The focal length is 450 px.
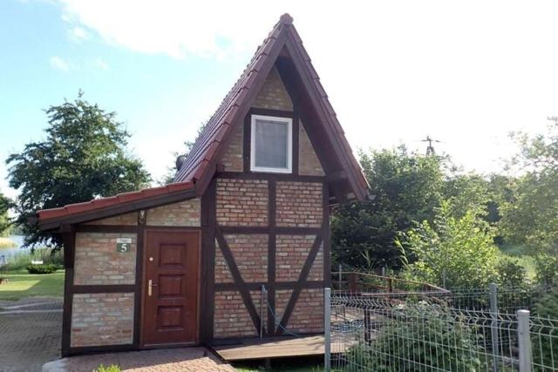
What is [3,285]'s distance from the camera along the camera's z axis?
885 inches

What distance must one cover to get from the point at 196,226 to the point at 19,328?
6.54 meters

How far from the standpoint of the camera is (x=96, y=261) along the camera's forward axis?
26.6 feet

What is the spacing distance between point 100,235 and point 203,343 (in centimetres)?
276

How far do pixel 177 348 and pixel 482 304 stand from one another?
6.41m

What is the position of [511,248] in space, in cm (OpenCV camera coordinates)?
(901, 244, 1764)

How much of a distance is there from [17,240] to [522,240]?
3102 inches

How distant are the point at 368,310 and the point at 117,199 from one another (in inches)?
181

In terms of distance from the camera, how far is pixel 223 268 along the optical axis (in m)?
8.86

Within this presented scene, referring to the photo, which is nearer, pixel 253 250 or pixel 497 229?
pixel 253 250

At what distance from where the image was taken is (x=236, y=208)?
9.09 m

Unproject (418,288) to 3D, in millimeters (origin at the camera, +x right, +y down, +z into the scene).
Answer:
(3517, 2602, 11500)

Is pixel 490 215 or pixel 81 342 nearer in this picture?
pixel 81 342

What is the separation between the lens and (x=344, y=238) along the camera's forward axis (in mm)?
19062

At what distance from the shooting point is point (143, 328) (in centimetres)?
830

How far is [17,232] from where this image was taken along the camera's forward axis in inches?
1305

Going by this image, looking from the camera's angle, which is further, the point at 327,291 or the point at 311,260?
the point at 311,260

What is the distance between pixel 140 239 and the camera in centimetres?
842

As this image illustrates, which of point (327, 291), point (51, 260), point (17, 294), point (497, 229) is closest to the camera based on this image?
point (327, 291)

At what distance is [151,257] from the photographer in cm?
852

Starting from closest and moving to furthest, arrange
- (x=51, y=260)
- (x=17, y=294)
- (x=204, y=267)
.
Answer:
(x=204, y=267) < (x=17, y=294) < (x=51, y=260)

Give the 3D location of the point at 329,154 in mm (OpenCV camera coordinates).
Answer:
(1065, -667, 9656)

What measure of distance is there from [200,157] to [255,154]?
1.21 metres
